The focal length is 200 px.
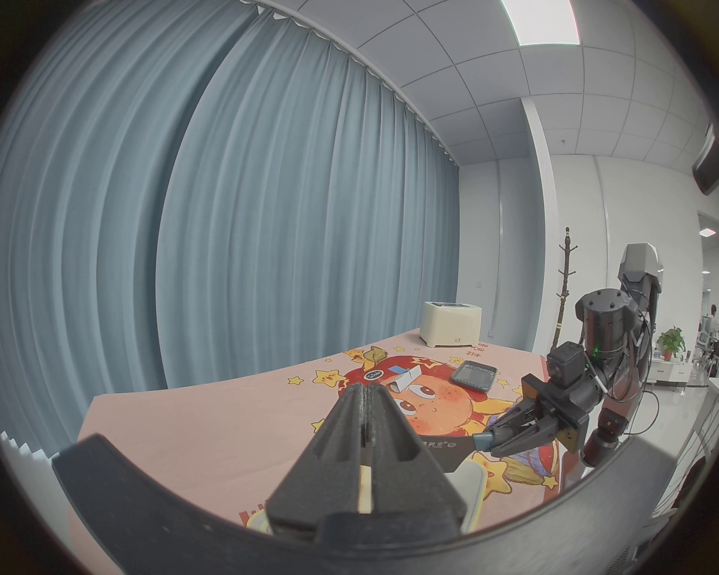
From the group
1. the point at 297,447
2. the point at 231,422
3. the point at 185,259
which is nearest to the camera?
the point at 297,447

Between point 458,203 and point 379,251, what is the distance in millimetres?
2075

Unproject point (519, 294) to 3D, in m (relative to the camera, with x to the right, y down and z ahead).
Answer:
(2.156, 0.110, 2.156)

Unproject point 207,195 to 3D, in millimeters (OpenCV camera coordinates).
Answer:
(-634, -382, 649)

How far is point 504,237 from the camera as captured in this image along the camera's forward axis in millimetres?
2280

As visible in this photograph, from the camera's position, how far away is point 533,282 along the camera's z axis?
2025 mm

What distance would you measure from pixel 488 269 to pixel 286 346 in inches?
107.43

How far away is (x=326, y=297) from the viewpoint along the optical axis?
115.7 cm

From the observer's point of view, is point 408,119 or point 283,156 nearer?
point 283,156

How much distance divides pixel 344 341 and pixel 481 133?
2.851 metres

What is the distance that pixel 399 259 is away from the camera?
164.0 cm

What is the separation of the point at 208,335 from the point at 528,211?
3.448 meters

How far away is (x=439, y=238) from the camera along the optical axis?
7.162 ft

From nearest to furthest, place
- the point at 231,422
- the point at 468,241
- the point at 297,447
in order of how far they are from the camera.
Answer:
the point at 297,447, the point at 231,422, the point at 468,241

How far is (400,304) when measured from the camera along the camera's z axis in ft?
5.652

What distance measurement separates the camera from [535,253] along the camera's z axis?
1.991 m

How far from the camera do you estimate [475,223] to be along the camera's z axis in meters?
2.560

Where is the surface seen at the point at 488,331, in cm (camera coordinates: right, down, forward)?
(186.9, 65.5, 244.3)

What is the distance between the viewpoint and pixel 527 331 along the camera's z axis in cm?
206.3

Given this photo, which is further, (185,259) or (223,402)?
(185,259)

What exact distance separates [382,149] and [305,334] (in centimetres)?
149.0

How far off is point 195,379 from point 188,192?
0.802m

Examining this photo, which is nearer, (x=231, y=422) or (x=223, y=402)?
(x=231, y=422)
